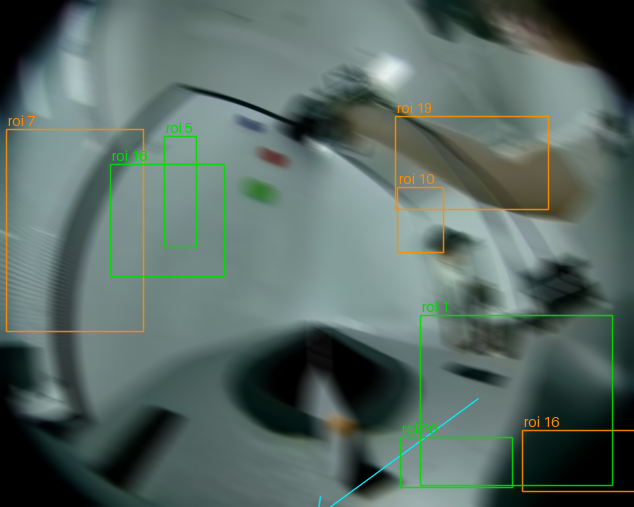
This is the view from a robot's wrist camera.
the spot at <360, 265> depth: 26.0 cm.
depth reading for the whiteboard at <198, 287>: 11.2 cm.
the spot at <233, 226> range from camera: 15.0 cm.
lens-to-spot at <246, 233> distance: 15.7 cm.
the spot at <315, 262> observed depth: 20.1 cm.
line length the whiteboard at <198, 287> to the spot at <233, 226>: 7.3 cm.
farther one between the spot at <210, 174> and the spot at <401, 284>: The spot at <401, 284>.
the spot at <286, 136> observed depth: 26.4 cm.
